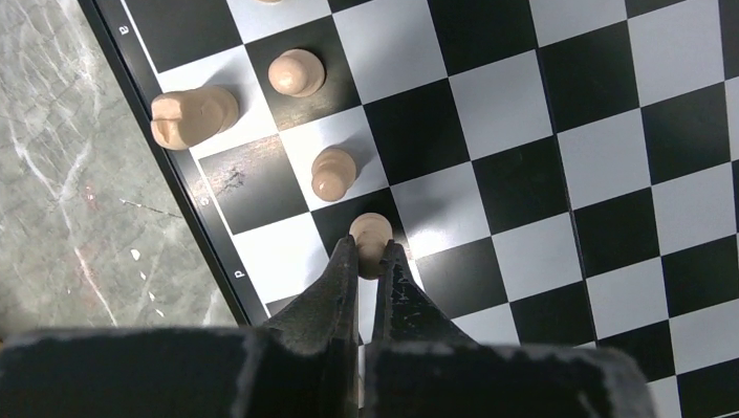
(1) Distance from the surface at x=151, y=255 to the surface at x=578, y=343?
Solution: around 7.4 inches
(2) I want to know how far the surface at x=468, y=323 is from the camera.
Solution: around 7.4 inches
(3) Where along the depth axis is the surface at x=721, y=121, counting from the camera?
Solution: around 6.3 inches
